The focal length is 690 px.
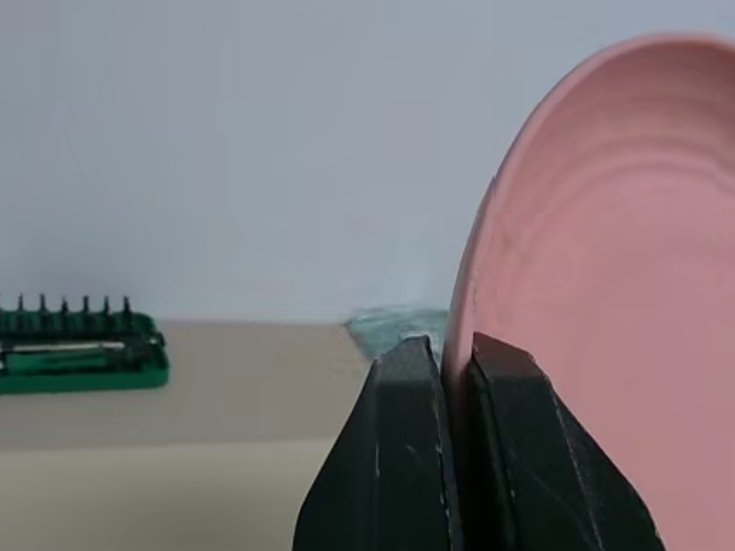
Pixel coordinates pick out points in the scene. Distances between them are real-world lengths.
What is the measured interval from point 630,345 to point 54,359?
458mm

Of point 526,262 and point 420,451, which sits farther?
point 526,262

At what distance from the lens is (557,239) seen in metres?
0.137

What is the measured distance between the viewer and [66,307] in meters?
0.567

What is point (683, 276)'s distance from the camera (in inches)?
6.25

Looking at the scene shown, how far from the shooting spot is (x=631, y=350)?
14.3 centimetres

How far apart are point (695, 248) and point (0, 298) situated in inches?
22.21

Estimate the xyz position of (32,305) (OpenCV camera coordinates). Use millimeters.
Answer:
(-285, 26, 586)

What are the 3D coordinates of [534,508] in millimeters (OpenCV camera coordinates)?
(16, 22, 62)

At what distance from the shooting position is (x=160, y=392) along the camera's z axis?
51.7 cm

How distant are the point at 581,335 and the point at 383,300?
23.17 inches

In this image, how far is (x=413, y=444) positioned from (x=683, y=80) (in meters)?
0.128

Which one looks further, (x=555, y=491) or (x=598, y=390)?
(x=598, y=390)

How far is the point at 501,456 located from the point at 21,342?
52.1cm

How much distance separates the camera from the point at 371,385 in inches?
2.97

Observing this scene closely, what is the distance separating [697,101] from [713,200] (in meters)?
0.025

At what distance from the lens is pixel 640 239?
0.154 m

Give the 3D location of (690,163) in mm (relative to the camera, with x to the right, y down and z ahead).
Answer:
(79, -27, 165)

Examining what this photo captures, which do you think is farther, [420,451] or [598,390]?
[598,390]

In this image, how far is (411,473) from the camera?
64 millimetres

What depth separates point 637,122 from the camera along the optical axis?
15.3cm
